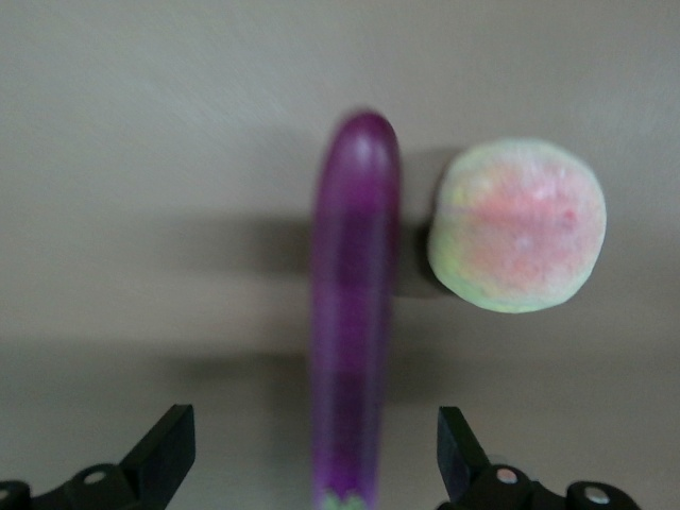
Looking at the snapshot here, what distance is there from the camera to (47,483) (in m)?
0.224

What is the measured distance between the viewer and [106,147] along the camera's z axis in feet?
0.622

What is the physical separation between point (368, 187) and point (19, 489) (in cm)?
13.6

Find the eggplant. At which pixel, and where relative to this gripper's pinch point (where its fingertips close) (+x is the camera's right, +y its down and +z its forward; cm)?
(355,308), offset (1.5, -4.1, 1.2)

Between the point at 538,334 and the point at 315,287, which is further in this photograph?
the point at 538,334

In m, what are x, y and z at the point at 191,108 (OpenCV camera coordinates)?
(-0.071, -0.070, 0.191)

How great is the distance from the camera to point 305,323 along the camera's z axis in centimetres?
22.1

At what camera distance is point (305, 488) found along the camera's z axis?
246 millimetres

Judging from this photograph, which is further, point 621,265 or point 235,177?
point 621,265

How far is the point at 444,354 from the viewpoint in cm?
23.5

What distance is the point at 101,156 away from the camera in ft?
0.624

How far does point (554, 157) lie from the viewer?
17.5cm

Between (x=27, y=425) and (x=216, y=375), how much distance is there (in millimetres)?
101

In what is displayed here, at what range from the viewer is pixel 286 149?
200 mm

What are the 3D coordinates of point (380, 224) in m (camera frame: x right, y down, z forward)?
(0.015, -0.014, 0.168)

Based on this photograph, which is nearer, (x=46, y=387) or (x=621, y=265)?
(x=46, y=387)

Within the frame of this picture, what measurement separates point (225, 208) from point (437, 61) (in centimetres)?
12.4
